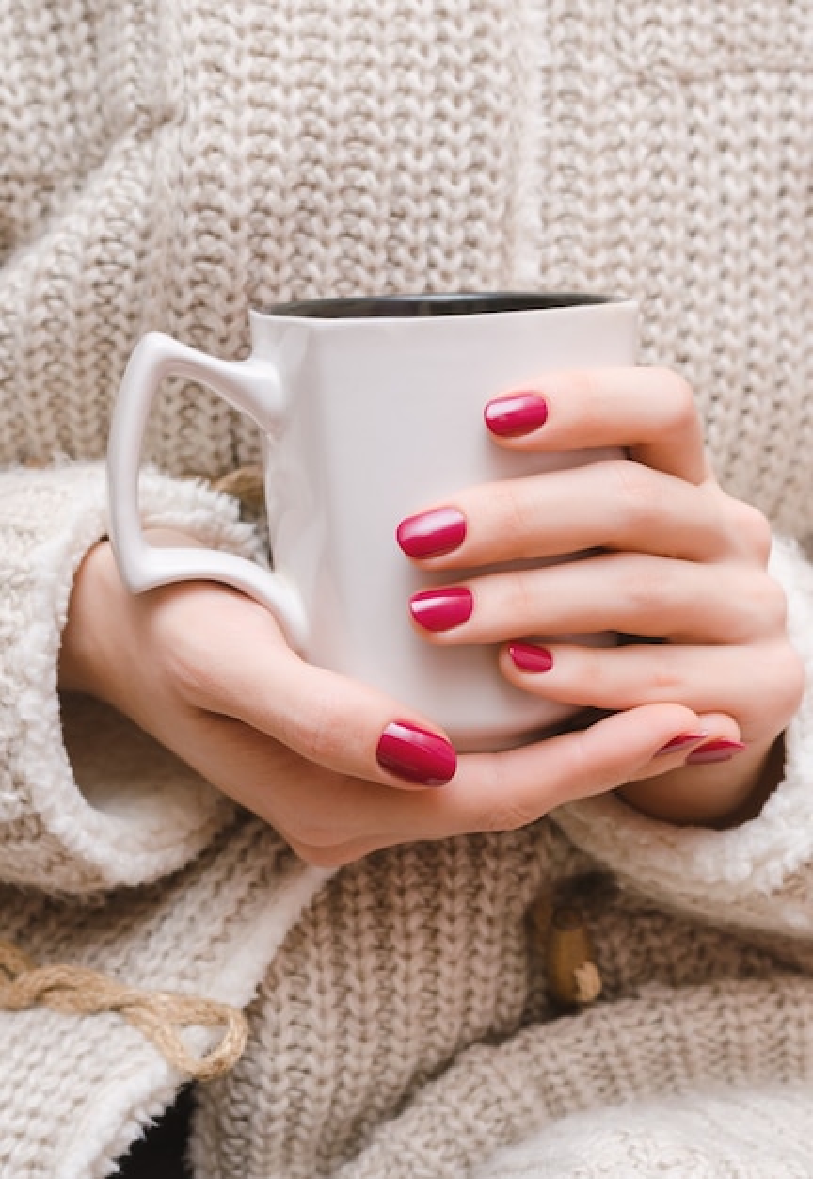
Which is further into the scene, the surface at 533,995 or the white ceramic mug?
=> surface at 533,995
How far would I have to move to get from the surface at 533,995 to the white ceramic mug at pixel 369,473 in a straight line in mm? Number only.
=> 212
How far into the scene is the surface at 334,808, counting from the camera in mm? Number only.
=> 487
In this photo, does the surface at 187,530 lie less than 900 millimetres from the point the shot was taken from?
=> Yes.
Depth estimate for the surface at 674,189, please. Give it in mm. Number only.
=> 584
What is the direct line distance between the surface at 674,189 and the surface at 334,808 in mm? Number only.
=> 215
